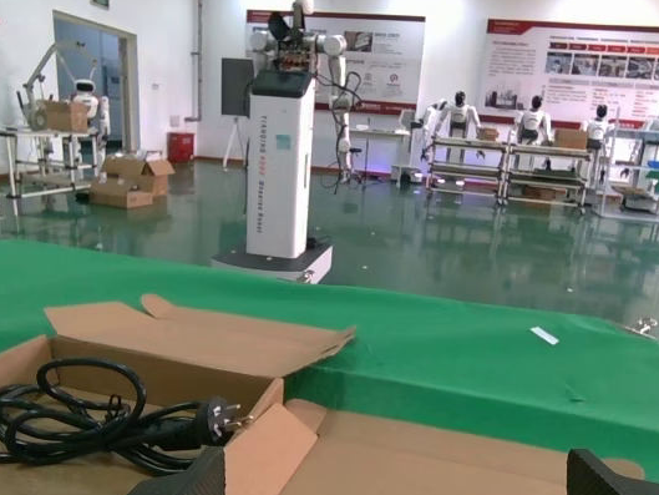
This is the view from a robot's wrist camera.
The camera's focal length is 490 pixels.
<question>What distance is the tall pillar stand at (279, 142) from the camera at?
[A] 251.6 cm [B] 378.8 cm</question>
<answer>[A]</answer>
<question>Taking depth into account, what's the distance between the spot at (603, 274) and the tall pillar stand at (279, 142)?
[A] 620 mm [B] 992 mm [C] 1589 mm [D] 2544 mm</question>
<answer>[D]</answer>
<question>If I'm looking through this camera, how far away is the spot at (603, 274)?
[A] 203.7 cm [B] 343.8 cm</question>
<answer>[B]</answer>
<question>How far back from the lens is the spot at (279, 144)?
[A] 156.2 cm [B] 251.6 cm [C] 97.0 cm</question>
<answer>[B]</answer>
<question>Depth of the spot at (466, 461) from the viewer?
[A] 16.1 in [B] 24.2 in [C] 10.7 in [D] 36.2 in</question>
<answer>[A]</answer>
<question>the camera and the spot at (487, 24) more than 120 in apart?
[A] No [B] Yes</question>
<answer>[B]</answer>
